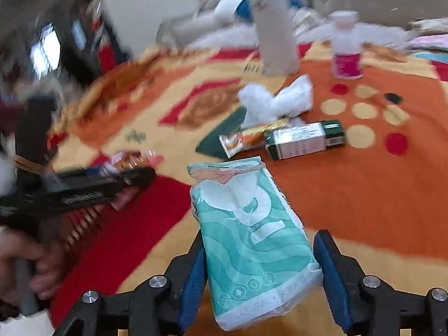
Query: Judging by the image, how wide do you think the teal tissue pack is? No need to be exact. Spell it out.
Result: Two inches
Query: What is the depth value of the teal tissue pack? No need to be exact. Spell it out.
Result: Four inches
